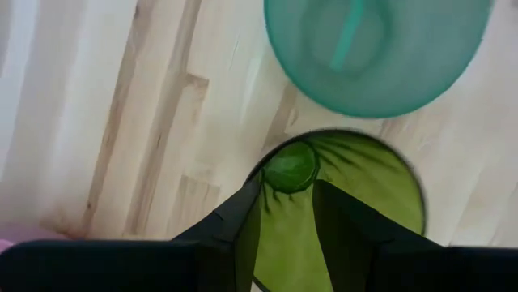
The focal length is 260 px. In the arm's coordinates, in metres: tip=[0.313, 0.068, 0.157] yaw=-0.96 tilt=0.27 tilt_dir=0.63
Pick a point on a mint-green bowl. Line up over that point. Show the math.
Mint-green bowl: pixel (375, 55)
Where the gripper would land: (272, 153)
Offset right in the picture: about 0.101 m
Offset up in the picture: about 0.099 m
Picture right, in the arm's axes = (cos(yaw), sin(yaw)) = (cos(-0.96), sin(-0.96)) = (0.574, -0.819)
Picture up, in the arm's axes = (-sin(yaw), cos(yaw)) = (0.819, 0.574)
Move = offset right * picture right + offset up * picture up = 0.101 * (0.574, -0.819) + 0.099 * (0.819, 0.574) = (0.139, -0.026) m
Target = tip + move = (0.313, 0.068) + (0.139, -0.026) = (0.452, 0.042) m
Distance to move = sqrt(0.139^2 + (-0.026)^2) = 0.141 m
Lined up before moving (within 0.02 m)? 0.141 >= 0.02, so no
